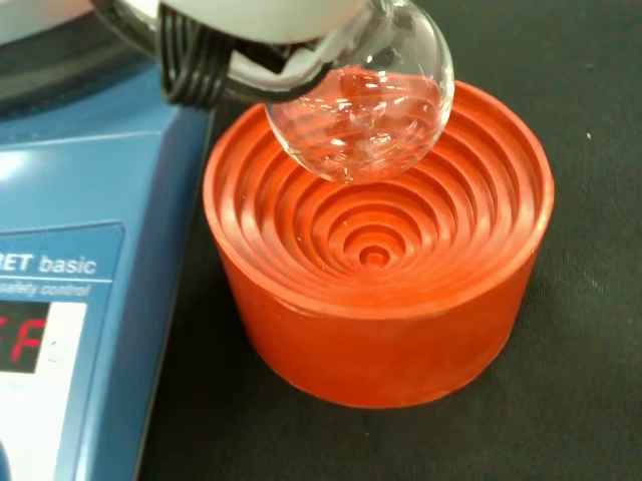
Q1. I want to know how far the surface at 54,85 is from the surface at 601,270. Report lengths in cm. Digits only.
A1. 17.6

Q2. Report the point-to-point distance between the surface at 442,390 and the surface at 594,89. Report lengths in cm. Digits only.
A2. 15.6

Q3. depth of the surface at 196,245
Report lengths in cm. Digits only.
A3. 21.5

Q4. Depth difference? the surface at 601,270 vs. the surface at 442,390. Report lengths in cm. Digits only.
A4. 2.8

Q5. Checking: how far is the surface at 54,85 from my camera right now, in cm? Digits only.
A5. 17.3

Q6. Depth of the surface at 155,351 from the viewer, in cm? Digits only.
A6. 15.9

